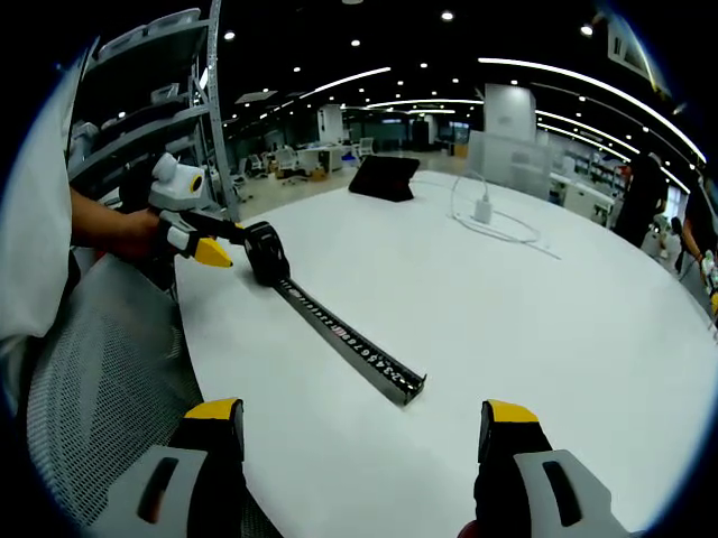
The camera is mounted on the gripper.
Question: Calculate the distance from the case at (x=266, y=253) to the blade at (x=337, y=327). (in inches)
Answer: about 6.1 inches

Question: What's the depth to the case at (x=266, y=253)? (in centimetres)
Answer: about 31.3 centimetres

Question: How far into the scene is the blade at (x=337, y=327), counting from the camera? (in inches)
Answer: about 9.7 inches

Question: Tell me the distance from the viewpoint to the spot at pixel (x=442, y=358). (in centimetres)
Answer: about 21.4 centimetres

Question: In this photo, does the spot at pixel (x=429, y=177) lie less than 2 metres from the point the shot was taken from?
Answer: yes

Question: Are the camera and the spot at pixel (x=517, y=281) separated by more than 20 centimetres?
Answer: yes

